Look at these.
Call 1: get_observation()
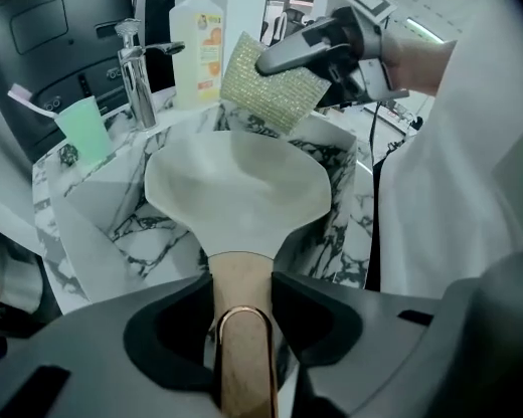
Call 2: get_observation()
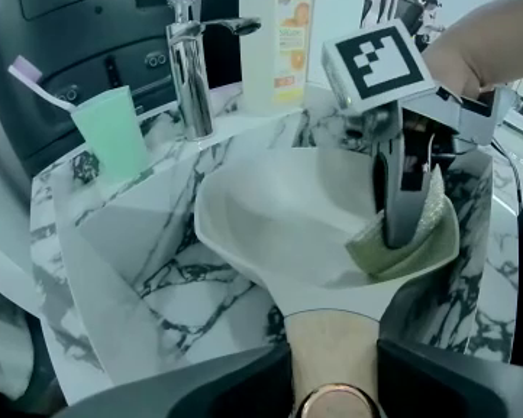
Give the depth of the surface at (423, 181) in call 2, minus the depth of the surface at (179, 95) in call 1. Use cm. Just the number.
-11.6
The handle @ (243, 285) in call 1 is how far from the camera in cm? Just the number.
10.0
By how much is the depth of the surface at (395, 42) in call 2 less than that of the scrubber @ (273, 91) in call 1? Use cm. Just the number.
3.6
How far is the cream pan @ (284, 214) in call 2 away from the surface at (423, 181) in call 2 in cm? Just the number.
22.7
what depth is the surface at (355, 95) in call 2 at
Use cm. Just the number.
13.9
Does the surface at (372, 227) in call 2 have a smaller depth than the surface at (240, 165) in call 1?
yes
